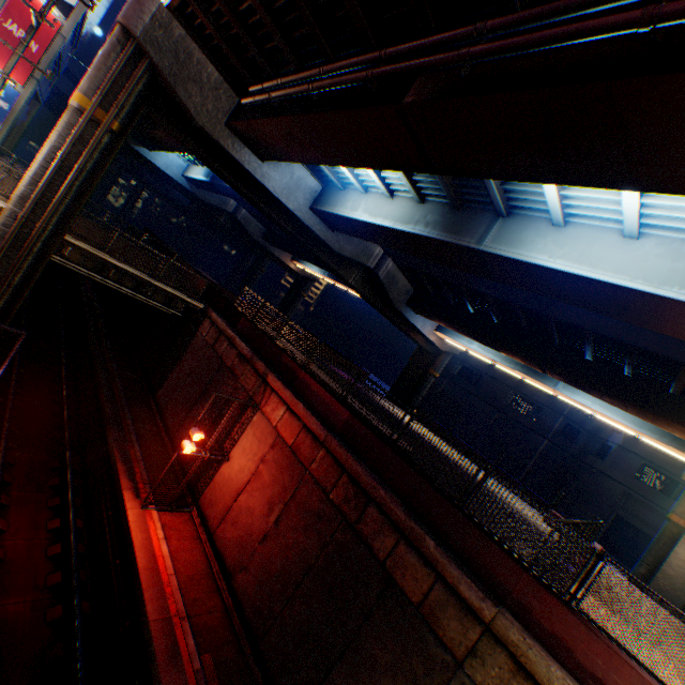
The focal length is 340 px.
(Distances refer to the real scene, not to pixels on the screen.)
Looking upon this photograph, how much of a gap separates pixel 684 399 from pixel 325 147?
18357 mm

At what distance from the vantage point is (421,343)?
106ft

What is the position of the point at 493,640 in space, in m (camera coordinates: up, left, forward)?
(-5.96, -3.03, 6.85)

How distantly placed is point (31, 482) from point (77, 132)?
41.1 ft

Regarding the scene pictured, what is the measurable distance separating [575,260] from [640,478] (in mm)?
33115

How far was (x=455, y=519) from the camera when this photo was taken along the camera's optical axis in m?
8.27

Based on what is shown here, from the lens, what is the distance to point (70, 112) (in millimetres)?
12211

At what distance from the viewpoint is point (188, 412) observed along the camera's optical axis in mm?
16984

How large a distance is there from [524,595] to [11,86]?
107 feet

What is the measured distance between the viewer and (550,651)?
21.2ft

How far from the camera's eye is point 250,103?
12.5 metres

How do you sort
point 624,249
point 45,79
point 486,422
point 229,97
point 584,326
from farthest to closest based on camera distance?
1. point 486,422
2. point 45,79
3. point 584,326
4. point 229,97
5. point 624,249

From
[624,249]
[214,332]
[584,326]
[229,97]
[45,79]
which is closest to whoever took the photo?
[624,249]

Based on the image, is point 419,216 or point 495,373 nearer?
point 419,216

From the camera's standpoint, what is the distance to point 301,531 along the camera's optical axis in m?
10.5

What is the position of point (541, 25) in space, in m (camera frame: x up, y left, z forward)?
(5.22, -3.27, 5.64)

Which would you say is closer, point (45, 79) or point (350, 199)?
point (350, 199)

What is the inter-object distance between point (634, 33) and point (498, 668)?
10681 millimetres

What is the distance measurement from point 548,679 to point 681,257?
9.08 m

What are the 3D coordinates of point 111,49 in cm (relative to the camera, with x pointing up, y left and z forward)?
(1031, 812, 1206)

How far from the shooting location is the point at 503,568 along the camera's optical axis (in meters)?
7.36

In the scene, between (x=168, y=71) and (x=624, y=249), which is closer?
(x=624, y=249)

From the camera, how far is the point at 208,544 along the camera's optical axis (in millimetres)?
12508
